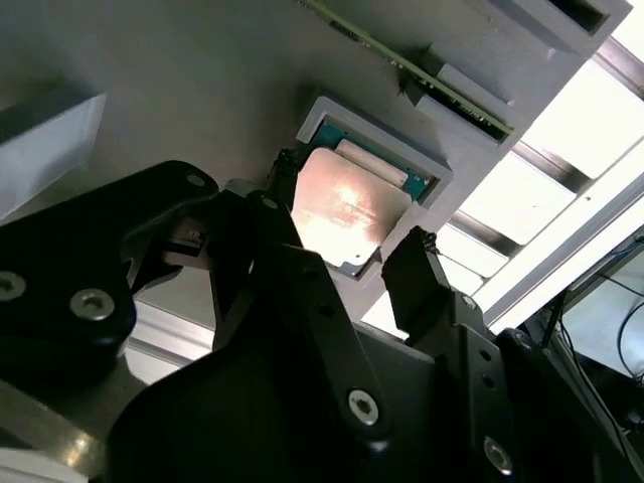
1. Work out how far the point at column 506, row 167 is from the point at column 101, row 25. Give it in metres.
Roughly 0.159 metres in a straight line.
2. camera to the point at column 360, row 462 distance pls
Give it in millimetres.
I'd estimate 57 millimetres.
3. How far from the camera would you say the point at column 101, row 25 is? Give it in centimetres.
About 13.2 centimetres from the camera.
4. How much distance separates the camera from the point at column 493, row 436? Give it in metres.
It's 0.069 metres away.
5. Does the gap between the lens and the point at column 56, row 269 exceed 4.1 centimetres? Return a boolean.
True
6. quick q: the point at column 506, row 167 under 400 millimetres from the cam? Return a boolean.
True
